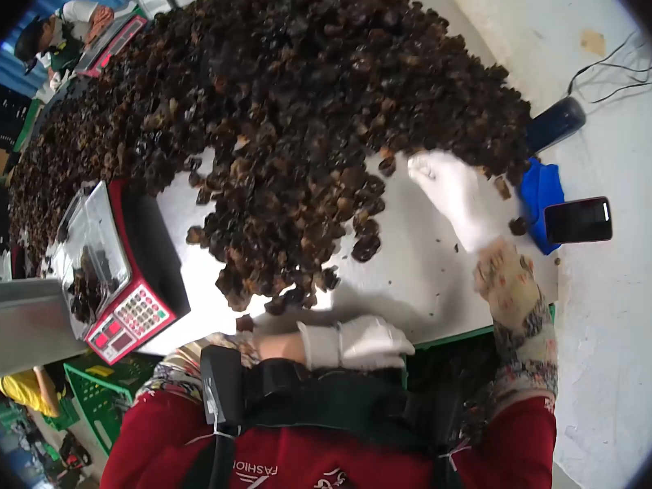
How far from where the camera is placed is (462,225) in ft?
0.92

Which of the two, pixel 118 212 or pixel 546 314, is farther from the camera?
pixel 118 212

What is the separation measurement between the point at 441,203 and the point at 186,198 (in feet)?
1.44

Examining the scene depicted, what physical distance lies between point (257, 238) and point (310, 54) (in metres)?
0.32

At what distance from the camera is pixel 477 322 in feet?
1.36

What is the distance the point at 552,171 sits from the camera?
1.099 ft

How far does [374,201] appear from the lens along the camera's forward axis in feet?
1.27

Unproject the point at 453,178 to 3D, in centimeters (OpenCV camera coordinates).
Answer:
(15.6, -8.1, 27.0)

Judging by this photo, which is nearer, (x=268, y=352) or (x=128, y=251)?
(x=268, y=352)

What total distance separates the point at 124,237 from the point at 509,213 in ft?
2.36

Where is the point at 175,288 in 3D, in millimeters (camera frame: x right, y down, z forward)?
(-284, 83, 405)

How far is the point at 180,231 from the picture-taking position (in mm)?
421

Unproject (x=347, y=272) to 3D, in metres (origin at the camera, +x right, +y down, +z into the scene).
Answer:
(0.035, 0.045, 0.399)

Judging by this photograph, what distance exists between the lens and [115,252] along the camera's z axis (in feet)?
1.04

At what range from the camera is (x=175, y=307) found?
15.50 inches

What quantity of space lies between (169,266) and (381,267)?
0.39 meters

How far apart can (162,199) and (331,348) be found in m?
0.44

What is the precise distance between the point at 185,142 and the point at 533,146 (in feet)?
2.31

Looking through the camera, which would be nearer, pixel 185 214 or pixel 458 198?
pixel 458 198

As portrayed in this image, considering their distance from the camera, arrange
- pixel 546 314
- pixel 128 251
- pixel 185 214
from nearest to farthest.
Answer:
1. pixel 546 314
2. pixel 128 251
3. pixel 185 214

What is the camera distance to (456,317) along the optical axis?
414 millimetres

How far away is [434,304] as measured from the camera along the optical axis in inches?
15.22

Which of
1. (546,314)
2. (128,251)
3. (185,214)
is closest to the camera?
(546,314)
